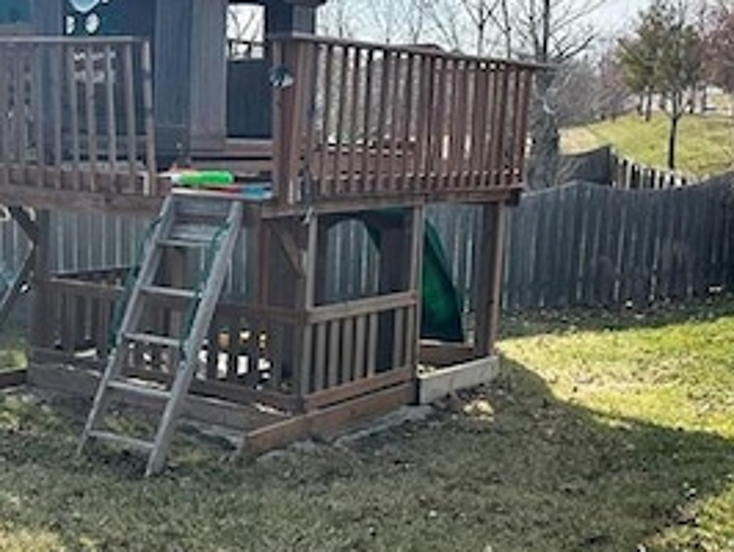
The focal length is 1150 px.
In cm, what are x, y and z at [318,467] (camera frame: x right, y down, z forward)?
(-30, 117, 696)

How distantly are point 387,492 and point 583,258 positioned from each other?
27.9ft

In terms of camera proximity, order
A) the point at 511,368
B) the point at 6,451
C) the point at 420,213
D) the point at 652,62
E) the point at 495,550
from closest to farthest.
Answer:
1. the point at 495,550
2. the point at 6,451
3. the point at 420,213
4. the point at 511,368
5. the point at 652,62

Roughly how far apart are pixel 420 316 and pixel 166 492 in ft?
13.1

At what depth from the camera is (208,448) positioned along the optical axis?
7200 mm

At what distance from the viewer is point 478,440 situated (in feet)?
25.8

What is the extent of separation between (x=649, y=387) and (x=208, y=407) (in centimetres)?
393

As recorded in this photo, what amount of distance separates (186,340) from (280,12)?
156 inches

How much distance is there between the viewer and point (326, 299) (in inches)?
494

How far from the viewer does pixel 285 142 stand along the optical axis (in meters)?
7.00

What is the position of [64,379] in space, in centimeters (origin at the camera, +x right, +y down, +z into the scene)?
(-226, 77, 838)

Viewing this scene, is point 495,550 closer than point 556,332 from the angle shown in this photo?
Yes

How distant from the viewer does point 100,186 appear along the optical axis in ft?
24.9

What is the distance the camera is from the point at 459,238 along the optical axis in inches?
552

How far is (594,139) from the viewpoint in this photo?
45016 millimetres

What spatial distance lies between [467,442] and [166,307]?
2.28 meters

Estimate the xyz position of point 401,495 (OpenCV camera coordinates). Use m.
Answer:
(0.19, 1.24, 6.49)

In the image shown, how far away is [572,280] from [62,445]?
8.70 metres

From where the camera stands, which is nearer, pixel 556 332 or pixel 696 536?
pixel 696 536

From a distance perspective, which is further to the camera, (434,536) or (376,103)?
(376,103)

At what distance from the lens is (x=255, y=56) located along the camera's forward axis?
10359 millimetres

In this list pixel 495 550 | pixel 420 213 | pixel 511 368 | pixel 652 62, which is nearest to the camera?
pixel 495 550

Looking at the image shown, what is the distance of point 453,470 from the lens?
278 inches
